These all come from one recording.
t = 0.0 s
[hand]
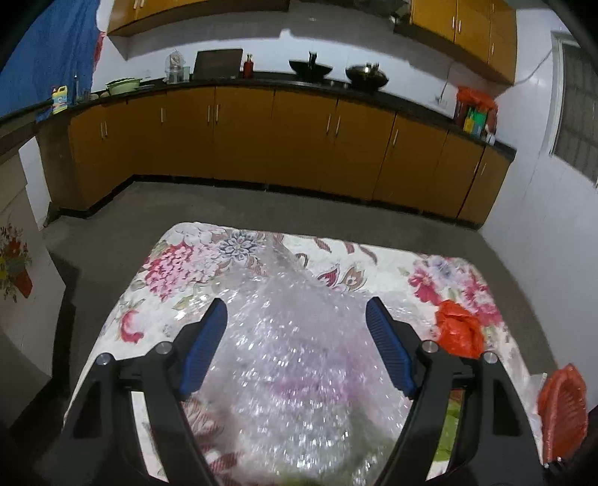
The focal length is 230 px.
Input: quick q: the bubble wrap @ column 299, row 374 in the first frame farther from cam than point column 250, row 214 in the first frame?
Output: Nope
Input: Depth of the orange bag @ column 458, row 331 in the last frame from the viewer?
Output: About 18.6 centimeters
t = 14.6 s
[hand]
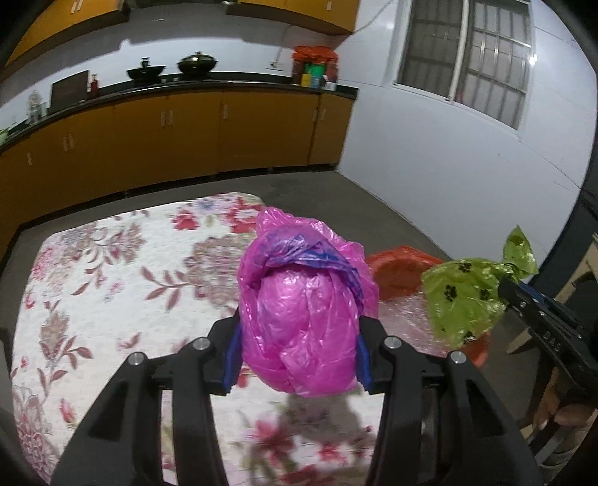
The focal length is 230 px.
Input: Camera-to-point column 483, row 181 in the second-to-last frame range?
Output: About 134.6 centimeters
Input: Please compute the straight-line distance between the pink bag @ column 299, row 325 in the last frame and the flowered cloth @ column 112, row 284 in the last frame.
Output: About 33.9 centimeters
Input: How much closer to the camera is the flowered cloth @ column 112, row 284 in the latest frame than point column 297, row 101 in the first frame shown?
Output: 91.8 centimeters
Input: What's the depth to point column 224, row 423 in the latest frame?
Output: About 16.9 centimeters
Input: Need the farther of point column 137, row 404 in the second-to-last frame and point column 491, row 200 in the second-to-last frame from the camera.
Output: Point column 491, row 200 in the second-to-last frame
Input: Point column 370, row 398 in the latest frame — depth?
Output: About 20.9 centimeters
